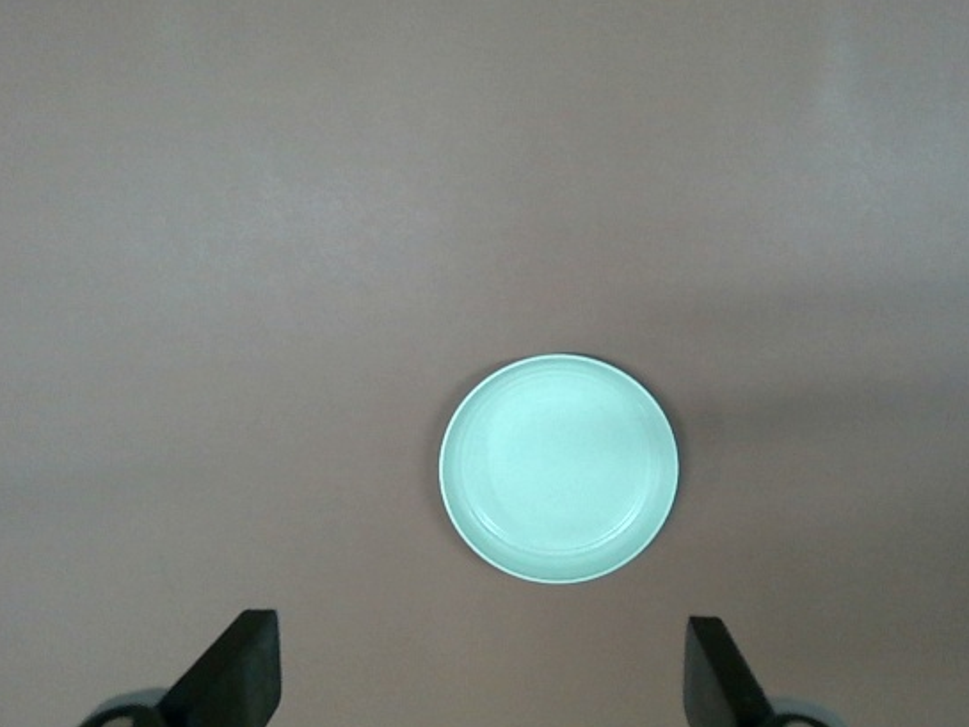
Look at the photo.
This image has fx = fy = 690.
I need to move sideways to line up with the mint green plate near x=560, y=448, and the move is 3.8cm to the right.
The forward distance from the fingertips along the gripper's axis to the mint green plate is 43.4cm.
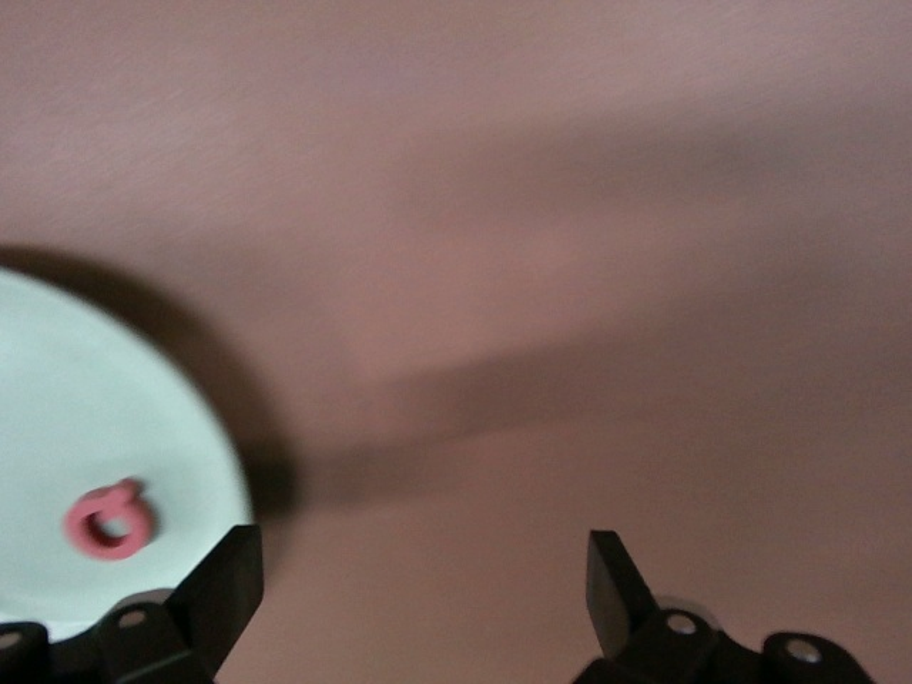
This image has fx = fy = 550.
I need to move sideways to line up with the mint green plate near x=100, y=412, and the move is 13.7cm to the left.
The forward distance from the fingertips along the gripper's axis to the mint green plate is 6.2cm.
